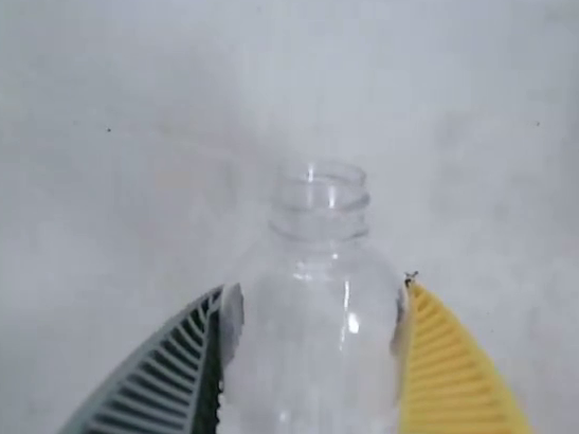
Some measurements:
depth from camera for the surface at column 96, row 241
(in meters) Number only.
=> 0.168
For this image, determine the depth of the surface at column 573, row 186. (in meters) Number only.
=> 0.169
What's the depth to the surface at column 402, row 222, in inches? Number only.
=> 6.6
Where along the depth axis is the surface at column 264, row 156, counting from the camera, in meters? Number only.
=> 0.168
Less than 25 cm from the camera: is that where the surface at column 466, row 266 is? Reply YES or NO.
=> YES
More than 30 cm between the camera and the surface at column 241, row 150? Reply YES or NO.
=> NO
